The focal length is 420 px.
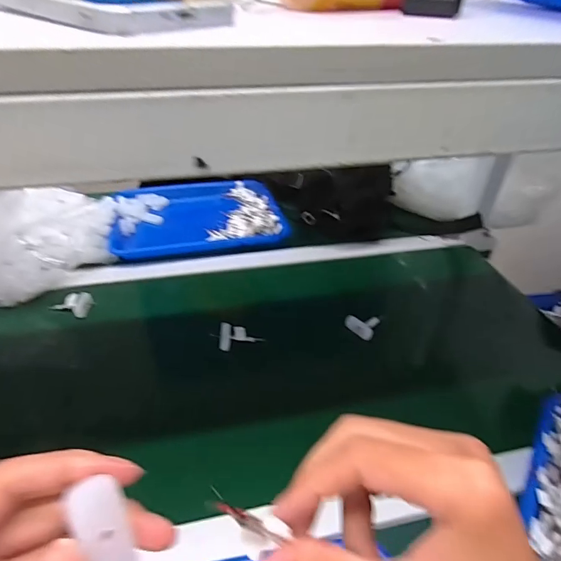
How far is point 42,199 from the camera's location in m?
0.77

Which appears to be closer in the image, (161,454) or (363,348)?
(161,454)

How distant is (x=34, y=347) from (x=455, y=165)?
0.83m

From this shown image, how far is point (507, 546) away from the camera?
16.5cm

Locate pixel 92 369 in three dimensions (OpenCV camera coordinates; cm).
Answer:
(-36.5, 17.2, 82.0)

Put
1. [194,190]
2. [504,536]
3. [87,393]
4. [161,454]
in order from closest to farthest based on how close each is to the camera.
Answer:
[504,536] < [161,454] < [87,393] < [194,190]

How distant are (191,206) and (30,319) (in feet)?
1.17

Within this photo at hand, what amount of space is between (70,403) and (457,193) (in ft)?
2.73

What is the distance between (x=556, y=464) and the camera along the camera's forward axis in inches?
17.65

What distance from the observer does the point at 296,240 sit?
780mm

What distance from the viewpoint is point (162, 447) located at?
2.200ft

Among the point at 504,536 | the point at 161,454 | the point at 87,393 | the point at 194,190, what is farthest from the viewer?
the point at 194,190

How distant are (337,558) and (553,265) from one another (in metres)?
0.91

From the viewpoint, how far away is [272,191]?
0.92m

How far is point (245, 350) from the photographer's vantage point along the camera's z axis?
713 millimetres

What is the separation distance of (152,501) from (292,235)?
0.49 meters

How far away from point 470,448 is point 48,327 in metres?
0.76

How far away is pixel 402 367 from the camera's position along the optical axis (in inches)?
33.89

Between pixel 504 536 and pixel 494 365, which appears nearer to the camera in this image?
pixel 504 536

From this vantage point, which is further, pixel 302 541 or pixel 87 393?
pixel 87 393

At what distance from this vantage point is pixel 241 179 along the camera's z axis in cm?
92.4

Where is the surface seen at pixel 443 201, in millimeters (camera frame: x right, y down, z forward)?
(306, -149, 795)

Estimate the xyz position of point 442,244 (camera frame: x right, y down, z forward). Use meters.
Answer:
(0.301, -0.068, 0.793)
